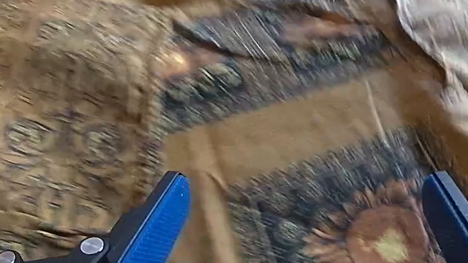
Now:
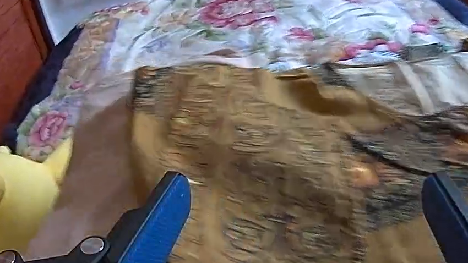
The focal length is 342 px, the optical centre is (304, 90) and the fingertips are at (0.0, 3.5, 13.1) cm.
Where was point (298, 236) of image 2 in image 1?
[83, 137]
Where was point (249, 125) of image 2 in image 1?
[56, 21]
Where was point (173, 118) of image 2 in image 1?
out of view
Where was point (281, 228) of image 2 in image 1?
[66, 128]
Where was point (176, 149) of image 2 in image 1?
out of view
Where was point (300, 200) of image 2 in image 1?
[89, 94]
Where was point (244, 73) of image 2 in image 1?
out of view
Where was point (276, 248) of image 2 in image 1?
[59, 152]
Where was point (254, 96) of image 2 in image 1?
out of view
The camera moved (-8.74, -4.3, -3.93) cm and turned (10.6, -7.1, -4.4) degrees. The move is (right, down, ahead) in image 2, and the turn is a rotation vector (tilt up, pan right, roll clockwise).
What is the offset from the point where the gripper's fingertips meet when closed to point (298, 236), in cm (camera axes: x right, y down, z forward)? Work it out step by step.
Same point in image 1: (83, 137)
Lens distortion: too large to triangulate
Depth by eye ≈ 18.2 cm
Right of the camera ≈ -0.4 cm
Down from the camera ≈ 8.3 cm
From the fingertips = (right, down, depth) − fingertips = (-0.4, 8.3, 18.2) − (0.0, 3.5, 13.1) = (-0.4, 4.8, 5.1) cm
Would the fingertips close on that exact spot? no
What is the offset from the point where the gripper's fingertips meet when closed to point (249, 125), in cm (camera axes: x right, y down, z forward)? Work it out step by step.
Same point in image 1: (56, 21)
Lens distortion: too large to triangulate
Depth by eye ≈ 22.3 cm
Right of the camera = (x − centre x) × depth / focal length = (249 − 304) × 22.3 / 342 = -3.6 cm
Down from the camera = (y − centre y) × depth / focal length = (125 − 90) × 22.3 / 342 = 2.3 cm
From the fingertips = (right, down, depth) − fingertips = (-3.6, 2.3, 22.3) − (0.0, 3.5, 13.1) = (-3.6, -1.2, 9.2) cm
Would the fingertips close on that exact spot? no
